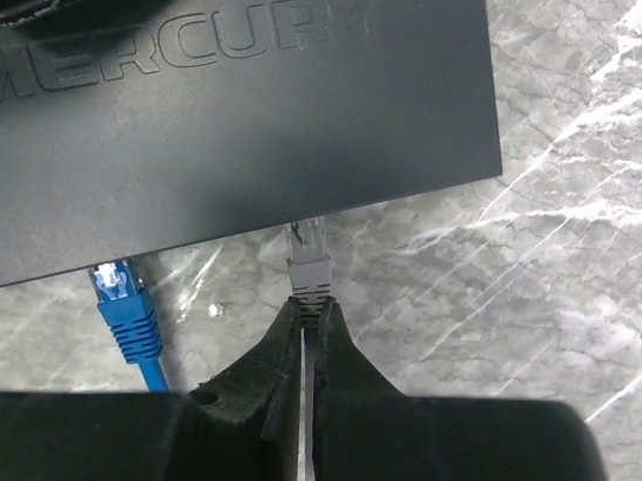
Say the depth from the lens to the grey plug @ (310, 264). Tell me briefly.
Somewhere near 14.4cm.
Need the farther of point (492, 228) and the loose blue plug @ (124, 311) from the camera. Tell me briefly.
Point (492, 228) is further.
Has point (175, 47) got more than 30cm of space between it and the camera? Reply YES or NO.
NO
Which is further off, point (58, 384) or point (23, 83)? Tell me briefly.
That's point (58, 384).
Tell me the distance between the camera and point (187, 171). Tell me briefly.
Point (187, 171) sits about 12.3cm away.
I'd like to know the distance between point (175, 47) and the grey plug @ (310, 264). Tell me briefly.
Just about 7.0cm.
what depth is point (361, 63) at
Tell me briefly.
Somewhere near 12.5cm.
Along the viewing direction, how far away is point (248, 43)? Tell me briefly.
Depth: 12.0cm.
